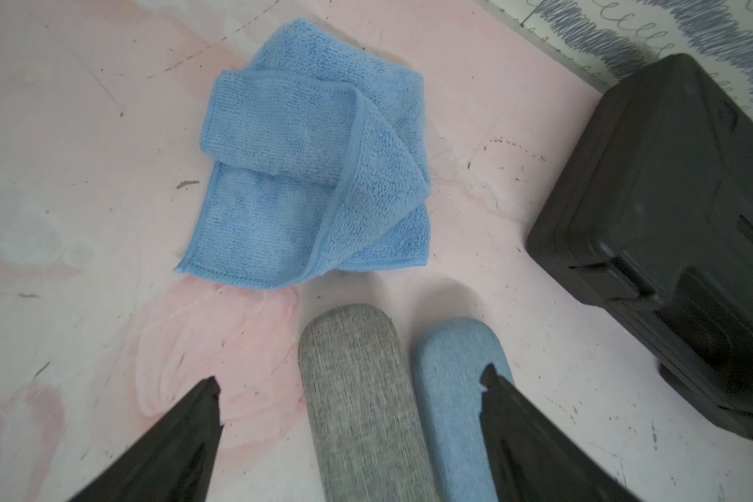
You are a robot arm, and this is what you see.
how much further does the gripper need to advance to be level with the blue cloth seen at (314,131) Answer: It's 12.4 centimetres.
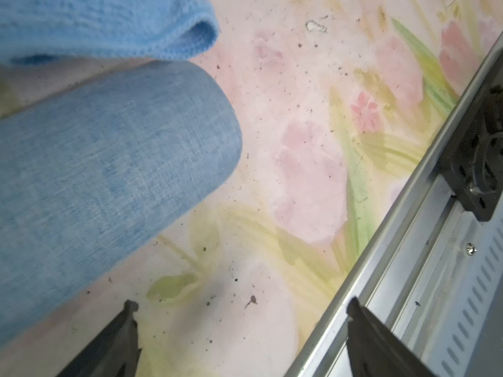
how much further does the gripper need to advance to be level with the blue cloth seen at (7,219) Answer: It's 1.0 centimetres.
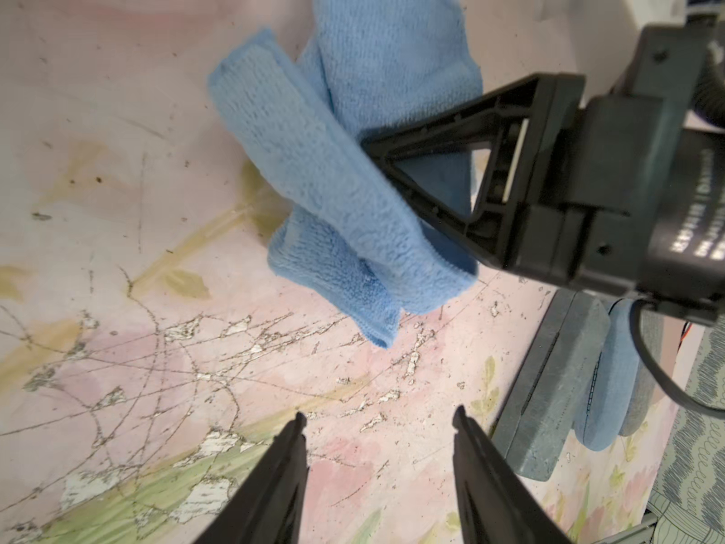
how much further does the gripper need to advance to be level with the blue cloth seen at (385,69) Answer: It's 9.3 centimetres.
